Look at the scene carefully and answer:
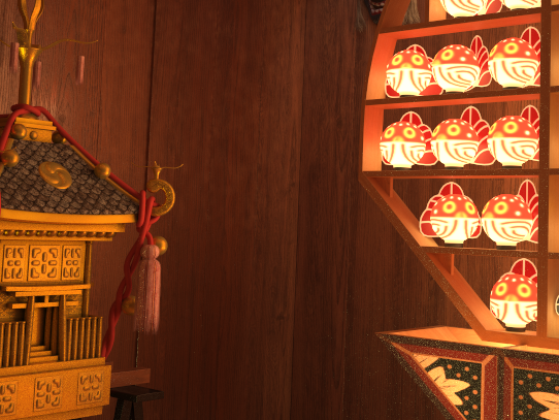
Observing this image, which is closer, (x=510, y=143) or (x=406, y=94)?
(x=510, y=143)

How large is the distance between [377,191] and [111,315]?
33.6 inches

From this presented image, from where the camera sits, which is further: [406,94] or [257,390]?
[257,390]

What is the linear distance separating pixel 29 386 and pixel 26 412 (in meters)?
0.06

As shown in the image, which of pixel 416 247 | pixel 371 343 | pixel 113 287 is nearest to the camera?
pixel 416 247

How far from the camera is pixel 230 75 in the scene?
347cm

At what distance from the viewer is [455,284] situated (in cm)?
259

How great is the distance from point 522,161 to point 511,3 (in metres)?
0.44

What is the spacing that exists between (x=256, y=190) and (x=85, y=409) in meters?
1.37

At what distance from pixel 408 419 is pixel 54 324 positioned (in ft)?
5.03

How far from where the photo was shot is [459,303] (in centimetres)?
255

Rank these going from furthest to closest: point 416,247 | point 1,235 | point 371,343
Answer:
point 371,343 → point 416,247 → point 1,235

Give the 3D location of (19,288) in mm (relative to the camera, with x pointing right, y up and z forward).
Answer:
(-631, -188, 2270)

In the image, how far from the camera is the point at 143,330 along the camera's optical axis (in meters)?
2.43

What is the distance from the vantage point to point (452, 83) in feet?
8.54

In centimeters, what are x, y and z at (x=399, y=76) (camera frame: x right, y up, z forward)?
(36, 40, 270)

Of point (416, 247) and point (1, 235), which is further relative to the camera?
point (416, 247)

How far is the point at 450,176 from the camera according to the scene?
263 cm

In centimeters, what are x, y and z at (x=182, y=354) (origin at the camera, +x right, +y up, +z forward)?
(-34, -51, 332)

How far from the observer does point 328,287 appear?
3.66 m

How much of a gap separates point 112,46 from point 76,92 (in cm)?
22

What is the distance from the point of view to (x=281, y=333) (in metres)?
3.71

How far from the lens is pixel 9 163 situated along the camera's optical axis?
2233 mm
